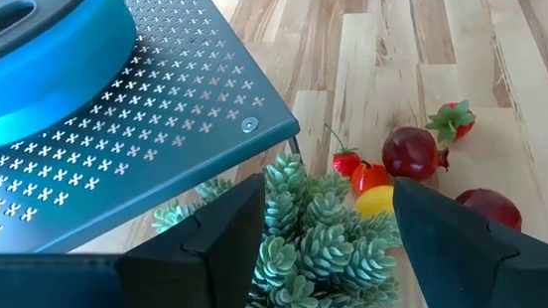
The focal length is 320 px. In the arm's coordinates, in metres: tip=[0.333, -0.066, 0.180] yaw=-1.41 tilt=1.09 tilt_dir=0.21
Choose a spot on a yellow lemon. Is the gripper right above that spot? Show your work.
Yellow lemon: pixel (374, 202)
Going straight down, the gripper lands at: (333, 244)
Offset right in the image ~ 0.037 m
Offset up in the image ~ 0.077 m
Image right, in the arm's axes = (cos(yaw), sin(yaw)) = (cos(-1.41), sin(-1.41)) = (0.160, -0.987)
Image up, in the arm's axes = (-sin(yaw), cos(yaw)) = (0.987, 0.160)
Move = offset right * image right + offset up * image up = 0.037 * (0.160, -0.987) + 0.077 * (0.987, 0.160) = (0.082, -0.024) m
New position = tip + move = (0.333, -0.066) + (0.082, -0.024) = (0.415, -0.090) m
Length of the move = sqrt(0.082**2 + (-0.024)**2) = 0.085 m
Lined up (within 0.02 m)? 0.085 >= 0.02, so no
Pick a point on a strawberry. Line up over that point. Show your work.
Strawberry: pixel (454, 120)
Going straight down, the gripper lands at: (333, 244)
Offset right in the image ~ 0.121 m
Offset up in the image ~ 0.156 m
Image right, in the arm's axes = (cos(yaw), sin(yaw)) = (cos(-1.41), sin(-1.41)) = (0.160, -0.987)
Image up, in the arm's axes = (-sin(yaw), cos(yaw)) = (0.987, 0.160)
Move = offset right * image right + offset up * image up = 0.121 * (0.160, -0.987) + 0.156 * (0.987, 0.160) = (0.173, -0.094) m
New position = tip + move = (0.333, -0.066) + (0.173, -0.094) = (0.506, -0.160) m
Length of the move = sqrt(0.173**2 + (-0.094)**2) = 0.197 m
Already lined up (within 0.02 m)? 0.197 >= 0.02, so no
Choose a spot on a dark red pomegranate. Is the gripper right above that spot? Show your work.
Dark red pomegranate: pixel (412, 156)
Going straight down, the gripper lands at: (333, 244)
Offset right in the image ~ 0.073 m
Offset up in the image ~ 0.113 m
Image right, in the arm's axes = (cos(yaw), sin(yaw)) = (cos(-1.41), sin(-1.41)) = (0.160, -0.987)
Image up, in the arm's axes = (-sin(yaw), cos(yaw)) = (0.987, 0.160)
Move = offset right * image right + offset up * image up = 0.073 * (0.160, -0.987) + 0.113 * (0.987, 0.160) = (0.123, -0.054) m
New position = tip + move = (0.333, -0.066) + (0.123, -0.054) = (0.456, -0.120) m
Length of the move = sqrt(0.123**2 + (-0.054)**2) = 0.134 m
Lined up (within 0.02 m)? 0.134 >= 0.02, so no
